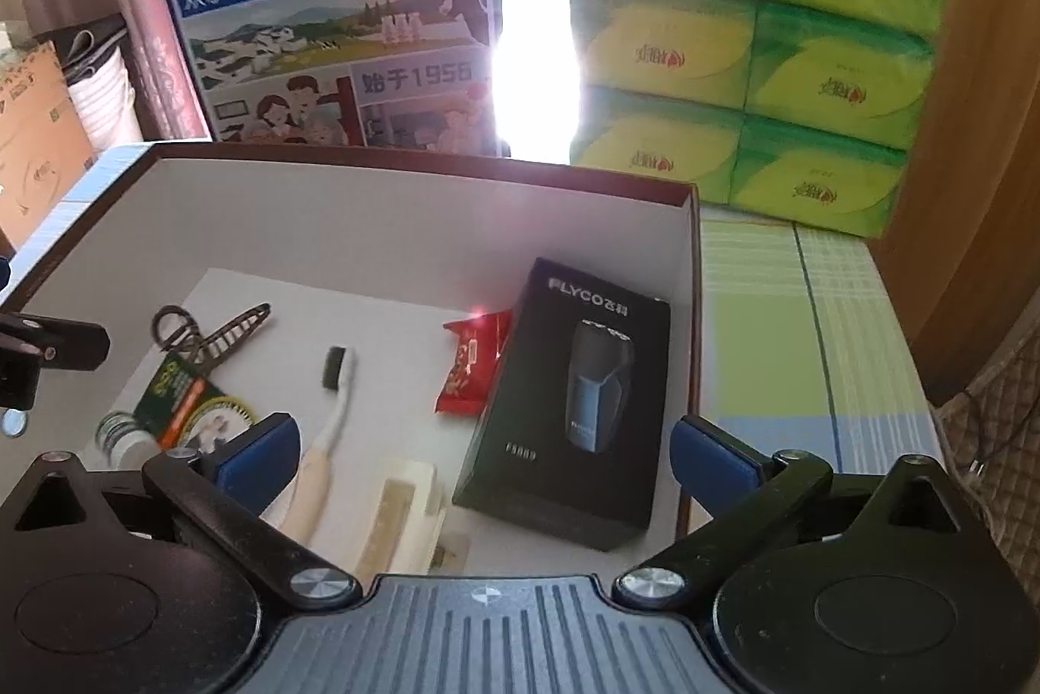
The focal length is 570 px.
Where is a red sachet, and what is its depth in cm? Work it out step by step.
Pixel: (480, 335)
Endpoints: (467, 415), (478, 316)
Size in pixels = sqrt((478 - 467)**2 + (415 - 316)**2) = 100 px
Actual size ~ 5.7 cm
Distance = focal length * actual size / size in pixels = 570 * 5.7 / 100 = 32.5 cm
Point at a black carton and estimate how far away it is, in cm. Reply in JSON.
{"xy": [564, 448], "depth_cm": 23.3}
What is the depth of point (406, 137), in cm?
40.9
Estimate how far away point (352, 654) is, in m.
0.046
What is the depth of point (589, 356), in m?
0.265
